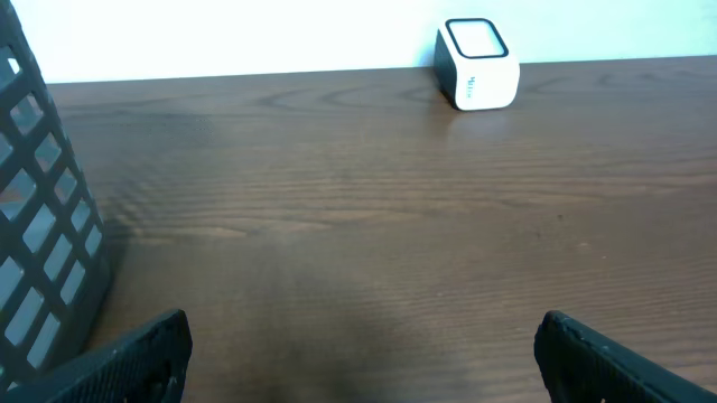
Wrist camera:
- straight-line distance point <291, 384> to the scanner at pixel <481, 65>: 41 cm
- point <165, 235> distance from viewpoint: 30 cm
- shallower of point <179, 56> and the scanner at pixel <481, 65>: the scanner at pixel <481, 65>
- farther from viewpoint point <607, 305> vs point <0, 218>: point <607, 305>
- viewer distance to point <428, 270>: 28 cm
- camera-to-point <291, 384> distance: 22 cm
